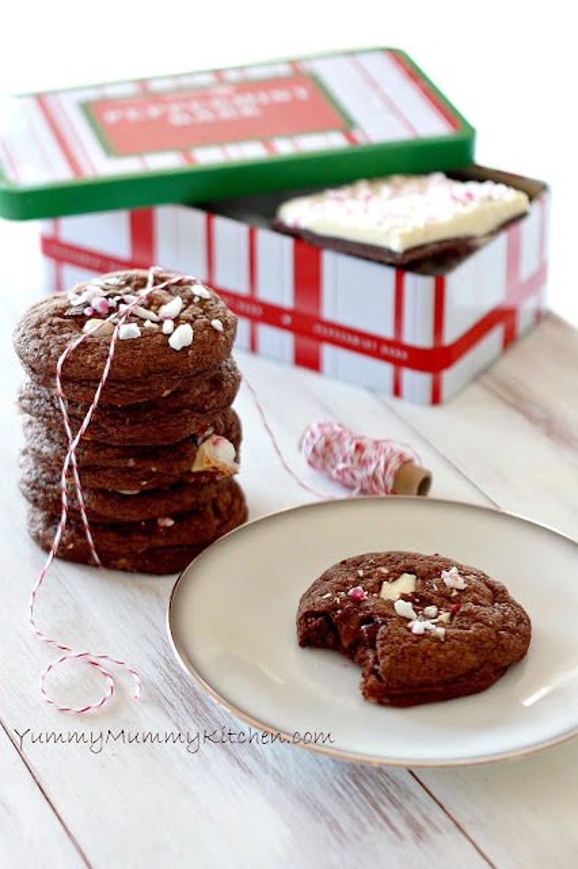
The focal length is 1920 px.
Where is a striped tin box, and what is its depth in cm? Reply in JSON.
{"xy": [331, 293], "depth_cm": 76.3}
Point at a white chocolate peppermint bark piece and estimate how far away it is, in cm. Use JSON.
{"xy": [405, 211], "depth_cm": 76.3}
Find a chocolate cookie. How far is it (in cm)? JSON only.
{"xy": [414, 626], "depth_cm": 58.8}
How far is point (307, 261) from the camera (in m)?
0.76
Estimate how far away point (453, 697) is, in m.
0.59
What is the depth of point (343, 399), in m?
0.77
